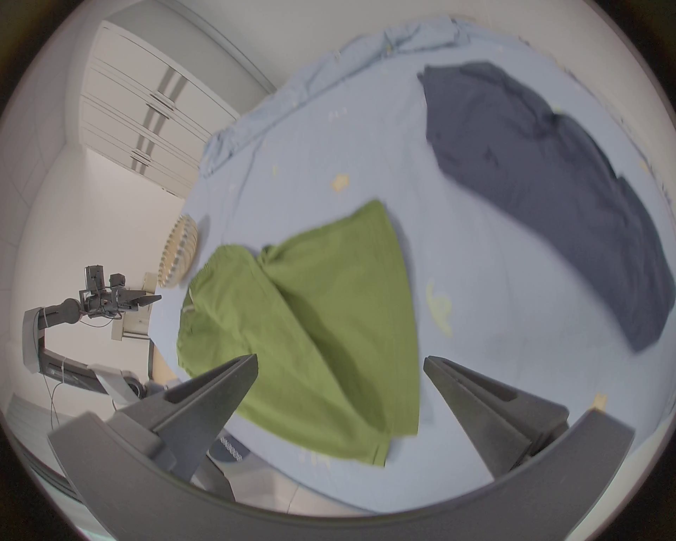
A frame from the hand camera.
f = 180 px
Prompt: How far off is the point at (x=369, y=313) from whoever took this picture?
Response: Around 19.0 cm.

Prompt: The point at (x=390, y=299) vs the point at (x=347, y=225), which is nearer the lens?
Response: the point at (x=390, y=299)

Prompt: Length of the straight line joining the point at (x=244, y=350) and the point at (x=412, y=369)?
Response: roughly 23.9 cm

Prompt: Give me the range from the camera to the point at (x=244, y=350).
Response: The camera is 25.2 cm from the point at (x=244, y=350).

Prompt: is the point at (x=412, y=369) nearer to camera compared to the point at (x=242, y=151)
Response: Yes.

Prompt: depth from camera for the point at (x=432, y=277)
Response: Close to 17.3 cm.

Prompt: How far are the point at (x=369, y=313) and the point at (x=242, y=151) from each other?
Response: It's about 81.4 cm.

